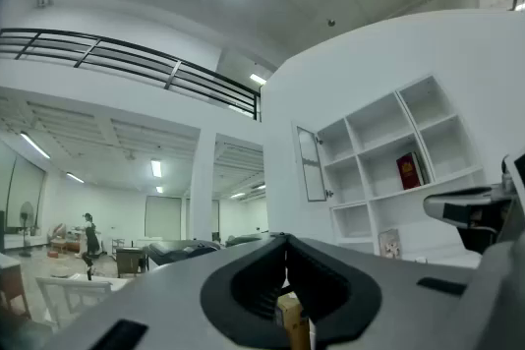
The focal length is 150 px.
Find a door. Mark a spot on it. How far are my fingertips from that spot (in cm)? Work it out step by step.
Where the fingertips would meet: pixel (295, 231), depth: about 11.0 cm
Door: pixel (313, 163), depth: about 107.7 cm
Ahead = object depth - fingertip depth = 107.7 - 11.0 = 96.7 cm
Right of the fingertips: about 19.9 cm
Down from the fingertips: about -4.9 cm
Distance = sqrt(ahead^2 + right^2 + down^2) = sqrt(96.7^2 + 19.9^2 + (-4.9)^2) = 98.8 cm
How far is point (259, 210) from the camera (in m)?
6.139
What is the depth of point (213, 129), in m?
1.851
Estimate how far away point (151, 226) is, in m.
4.536
